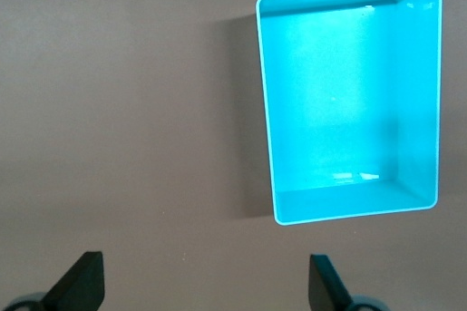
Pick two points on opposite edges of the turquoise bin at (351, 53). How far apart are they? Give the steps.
True size: about 25.1 cm
Opposite edges: (265, 109), (439, 93)
Apparent size = sqrt((439 - 265)^2 + (109 - 93)^2) = 175 px
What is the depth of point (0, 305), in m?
0.64
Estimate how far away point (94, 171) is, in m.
0.60
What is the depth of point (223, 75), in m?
0.57
